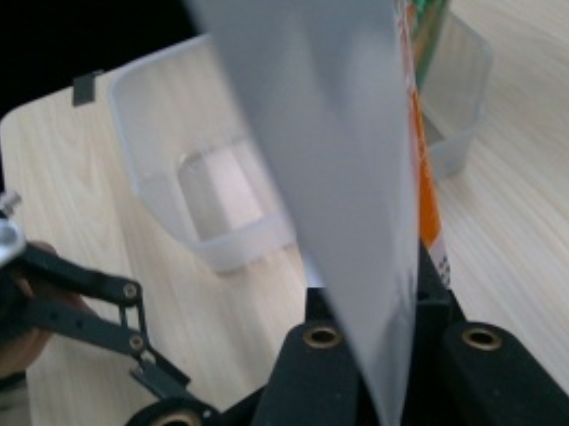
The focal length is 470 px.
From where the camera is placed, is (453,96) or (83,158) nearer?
(453,96)

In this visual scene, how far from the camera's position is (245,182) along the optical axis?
1.256ft

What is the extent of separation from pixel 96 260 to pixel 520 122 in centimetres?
35.0

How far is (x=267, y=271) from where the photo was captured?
0.33 m

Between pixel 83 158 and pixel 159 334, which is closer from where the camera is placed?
pixel 159 334

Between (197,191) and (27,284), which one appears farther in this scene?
(197,191)

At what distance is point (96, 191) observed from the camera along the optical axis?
409mm

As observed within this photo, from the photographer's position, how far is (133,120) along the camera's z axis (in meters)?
0.34

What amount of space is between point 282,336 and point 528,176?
0.705 ft

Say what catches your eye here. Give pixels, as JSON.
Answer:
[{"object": "film", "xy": [345, 182]}]

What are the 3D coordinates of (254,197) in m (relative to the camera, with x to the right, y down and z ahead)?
(-0.023, -0.012, 0.372)

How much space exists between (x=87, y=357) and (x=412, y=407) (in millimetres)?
292

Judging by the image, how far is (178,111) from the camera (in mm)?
376

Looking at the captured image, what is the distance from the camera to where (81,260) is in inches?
14.52

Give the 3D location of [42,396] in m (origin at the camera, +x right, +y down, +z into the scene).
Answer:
(-0.153, 0.117, 0.309)

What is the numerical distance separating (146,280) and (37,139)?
0.21 meters

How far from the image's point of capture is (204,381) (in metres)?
0.29

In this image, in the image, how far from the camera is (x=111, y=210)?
1.288ft
